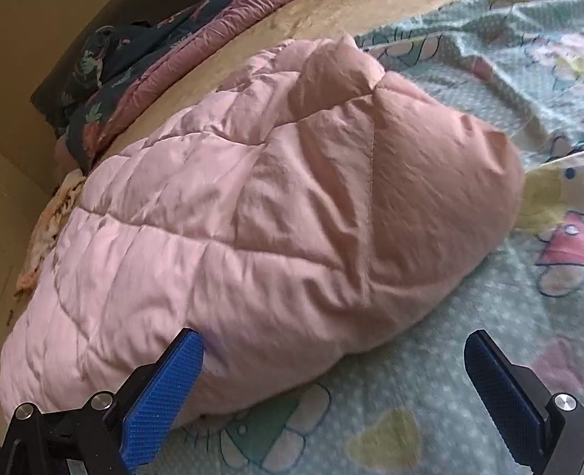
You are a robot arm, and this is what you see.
camera to the spot at pixel [538, 115] distance pls Answer: 0.15 metres
Guess how far the spot at pixel [420, 361] is from the lens. Answer: 0.13 metres
Identify the one closer to the camera: the spot at pixel [159, 158] or the spot at pixel [215, 390]. Answer: the spot at pixel [215, 390]
Estimate the camera's range to the spot at pixel [414, 105]. Answer: 0.10 metres
Work out whether the spot at pixel [370, 32] or the spot at pixel [471, 431] is the more distant one. Answer: the spot at pixel [370, 32]
Say how far the spot at pixel [159, 158] is from the spot at pixel [471, 431]. Answer: 0.25 metres
Tell me the distance between the spot at pixel [414, 105] and the spot at pixel [215, 390]. Answer: 0.14 metres
